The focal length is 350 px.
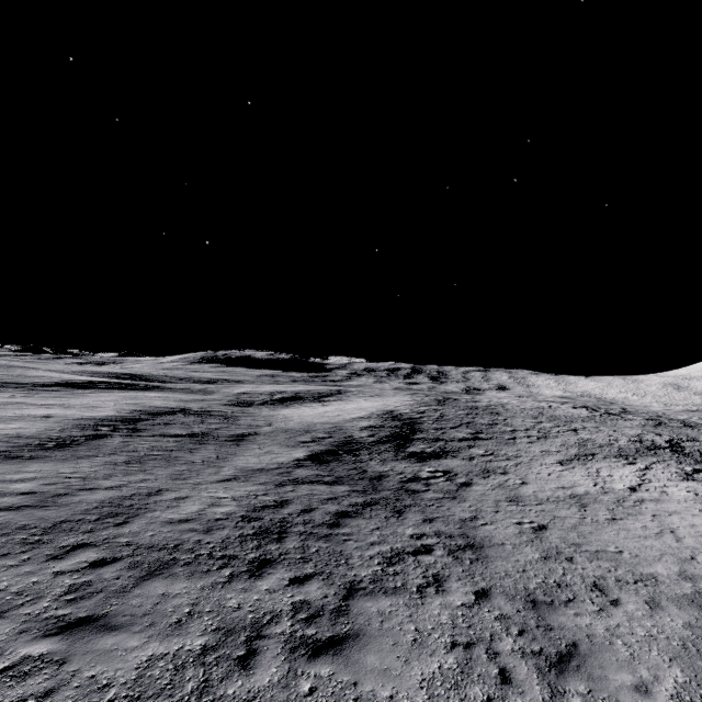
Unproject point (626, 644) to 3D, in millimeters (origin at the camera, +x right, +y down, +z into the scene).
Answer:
(5342, 5682, 6797)

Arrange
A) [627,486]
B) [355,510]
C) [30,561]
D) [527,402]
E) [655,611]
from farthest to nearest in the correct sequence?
[527,402] > [627,486] > [355,510] > [655,611] > [30,561]

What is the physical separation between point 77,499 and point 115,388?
34919 mm

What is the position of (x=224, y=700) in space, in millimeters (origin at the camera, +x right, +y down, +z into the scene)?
(-1683, 4642, 4664)

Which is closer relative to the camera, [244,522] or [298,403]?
[244,522]

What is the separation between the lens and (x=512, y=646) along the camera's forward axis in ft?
20.9

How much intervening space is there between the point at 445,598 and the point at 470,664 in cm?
180

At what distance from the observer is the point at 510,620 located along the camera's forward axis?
7.13 m

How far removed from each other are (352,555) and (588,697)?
513 centimetres

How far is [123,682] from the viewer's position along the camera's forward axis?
4730 millimetres

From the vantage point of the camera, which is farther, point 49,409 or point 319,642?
point 49,409

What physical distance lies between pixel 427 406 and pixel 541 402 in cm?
2616

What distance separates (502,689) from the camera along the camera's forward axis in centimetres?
541

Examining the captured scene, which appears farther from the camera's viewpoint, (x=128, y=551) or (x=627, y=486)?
(x=627, y=486)

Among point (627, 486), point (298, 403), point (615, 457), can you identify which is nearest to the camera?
point (627, 486)

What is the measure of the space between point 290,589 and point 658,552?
1157 centimetres

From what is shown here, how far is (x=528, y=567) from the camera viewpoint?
9.49 metres

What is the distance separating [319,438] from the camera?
902 inches

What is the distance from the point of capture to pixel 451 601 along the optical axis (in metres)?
7.53

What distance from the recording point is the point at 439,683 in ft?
17.6

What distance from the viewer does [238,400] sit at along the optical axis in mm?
41062

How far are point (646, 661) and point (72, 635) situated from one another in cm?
978

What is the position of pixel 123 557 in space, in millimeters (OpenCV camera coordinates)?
(-4954, 4501, 7641)
